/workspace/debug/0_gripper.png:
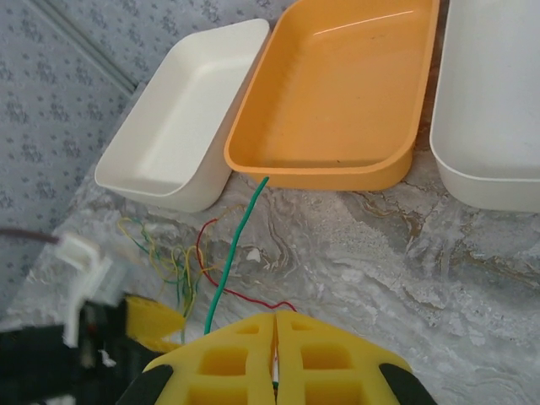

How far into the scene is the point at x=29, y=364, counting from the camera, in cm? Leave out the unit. 23.3
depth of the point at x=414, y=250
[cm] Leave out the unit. 34.4
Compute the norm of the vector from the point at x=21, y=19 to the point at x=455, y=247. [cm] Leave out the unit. 91.4
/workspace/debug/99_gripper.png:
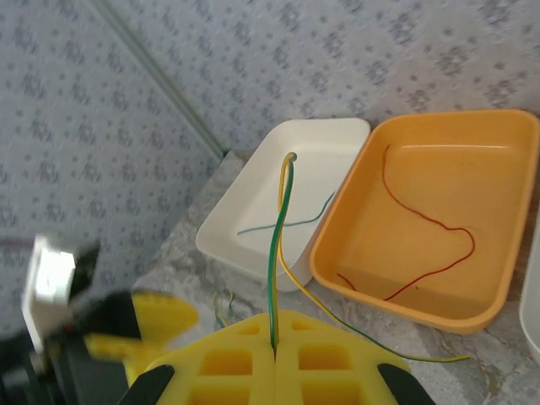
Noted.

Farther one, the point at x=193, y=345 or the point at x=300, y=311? point at x=300, y=311
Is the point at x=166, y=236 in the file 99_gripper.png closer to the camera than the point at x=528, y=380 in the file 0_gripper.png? No.
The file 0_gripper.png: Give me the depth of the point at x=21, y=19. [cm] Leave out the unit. 69.4
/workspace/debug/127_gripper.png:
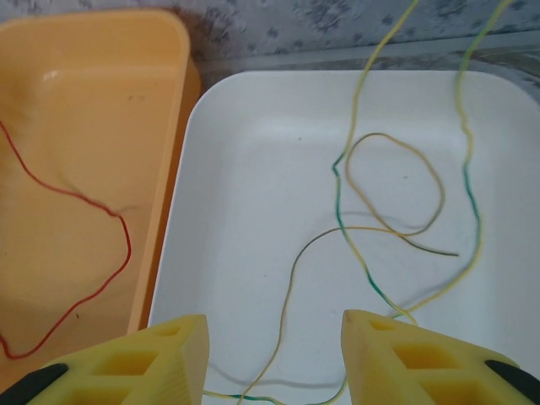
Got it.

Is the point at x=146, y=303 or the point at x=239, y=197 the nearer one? point at x=146, y=303
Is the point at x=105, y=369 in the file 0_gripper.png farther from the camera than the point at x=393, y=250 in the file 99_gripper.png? No.
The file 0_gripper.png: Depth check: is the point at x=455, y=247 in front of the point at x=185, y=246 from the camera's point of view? Yes.
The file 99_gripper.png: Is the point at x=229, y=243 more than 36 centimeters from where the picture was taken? Yes.
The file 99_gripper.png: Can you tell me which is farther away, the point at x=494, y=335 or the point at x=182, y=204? point at x=182, y=204
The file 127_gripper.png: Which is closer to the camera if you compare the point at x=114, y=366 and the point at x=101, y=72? point at x=114, y=366
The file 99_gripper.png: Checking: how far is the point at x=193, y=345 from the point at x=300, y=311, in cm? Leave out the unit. 48.4
